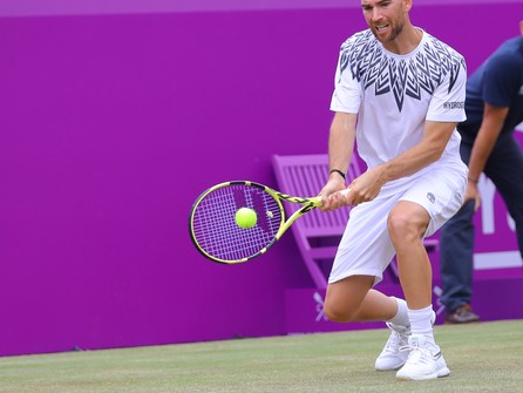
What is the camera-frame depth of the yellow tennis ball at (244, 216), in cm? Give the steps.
Edge pixels: (234, 218), (257, 218)
Actual size across the line of sight: about 8.0 cm
Size in the image = 257 - 234 = 23 px
Focal length: about 3000 px
Depth = focal length * actual size / size in the image = 3000 * 8.0 / 23 = 1043.5 cm
